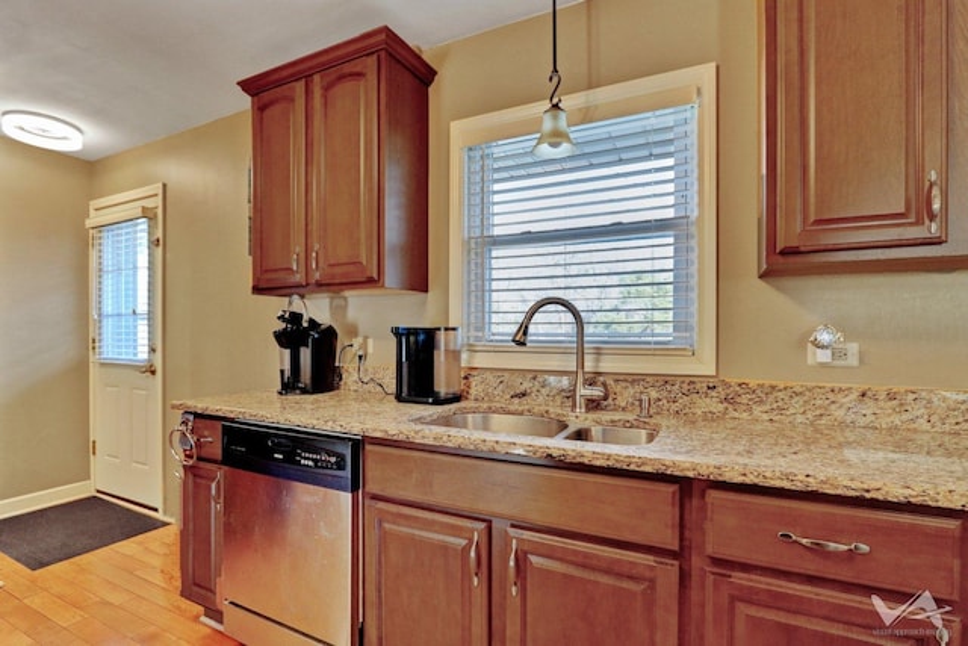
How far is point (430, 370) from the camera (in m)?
2.004
